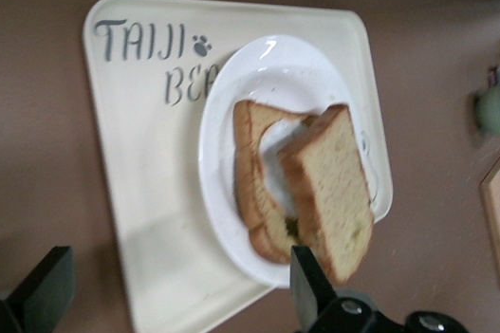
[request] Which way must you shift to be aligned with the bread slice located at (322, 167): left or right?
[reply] Right.
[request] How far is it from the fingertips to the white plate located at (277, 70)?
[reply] Roughly 235 millimetres.
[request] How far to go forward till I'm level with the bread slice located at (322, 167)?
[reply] Roughly 143 millimetres.
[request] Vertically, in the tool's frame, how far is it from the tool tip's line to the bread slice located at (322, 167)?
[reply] 6 millimetres up.
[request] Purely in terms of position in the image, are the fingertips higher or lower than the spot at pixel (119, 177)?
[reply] Lower.
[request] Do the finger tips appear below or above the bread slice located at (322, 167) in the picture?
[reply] Below.
